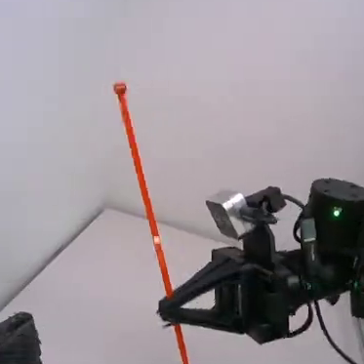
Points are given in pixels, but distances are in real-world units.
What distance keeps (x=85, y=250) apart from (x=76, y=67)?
15.65 inches

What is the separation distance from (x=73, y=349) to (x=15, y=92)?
0.417 m

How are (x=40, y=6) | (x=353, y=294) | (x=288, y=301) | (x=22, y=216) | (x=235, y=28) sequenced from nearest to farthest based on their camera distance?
1. (x=288, y=301)
2. (x=353, y=294)
3. (x=40, y=6)
4. (x=22, y=216)
5. (x=235, y=28)

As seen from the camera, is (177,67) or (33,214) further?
(177,67)

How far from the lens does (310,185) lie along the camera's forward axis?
909mm

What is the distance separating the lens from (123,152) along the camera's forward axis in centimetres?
101.1

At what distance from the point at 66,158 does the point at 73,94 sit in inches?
5.15

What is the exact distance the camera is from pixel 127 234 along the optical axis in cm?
97.8

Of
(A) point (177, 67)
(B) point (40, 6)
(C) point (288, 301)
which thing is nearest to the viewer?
(C) point (288, 301)

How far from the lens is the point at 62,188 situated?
82.2 centimetres

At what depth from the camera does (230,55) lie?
843mm

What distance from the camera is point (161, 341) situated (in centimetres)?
68.2

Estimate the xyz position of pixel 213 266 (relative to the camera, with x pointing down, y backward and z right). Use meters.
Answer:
(0.081, -0.359, 0.030)

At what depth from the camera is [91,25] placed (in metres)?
0.757

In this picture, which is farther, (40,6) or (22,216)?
(22,216)

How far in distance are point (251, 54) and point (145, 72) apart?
24.9 centimetres

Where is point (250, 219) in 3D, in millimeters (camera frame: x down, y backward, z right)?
(34, -340, 62)

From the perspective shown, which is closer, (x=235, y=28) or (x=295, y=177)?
(x=235, y=28)

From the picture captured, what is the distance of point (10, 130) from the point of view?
614 millimetres

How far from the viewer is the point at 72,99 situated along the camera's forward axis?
2.514ft

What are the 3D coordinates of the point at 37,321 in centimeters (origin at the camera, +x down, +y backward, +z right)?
(24.2, -67.7, -24.8)

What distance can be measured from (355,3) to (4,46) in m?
0.641

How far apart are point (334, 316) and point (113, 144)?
681 mm
